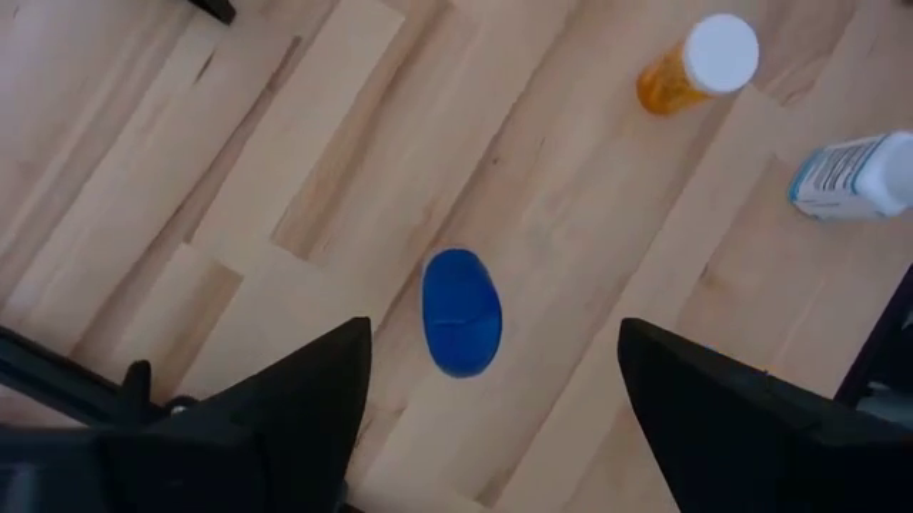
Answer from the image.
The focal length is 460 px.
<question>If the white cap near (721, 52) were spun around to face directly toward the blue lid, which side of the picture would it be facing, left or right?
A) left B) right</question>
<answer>A</answer>
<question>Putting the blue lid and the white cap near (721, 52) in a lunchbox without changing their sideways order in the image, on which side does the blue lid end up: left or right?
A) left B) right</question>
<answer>A</answer>
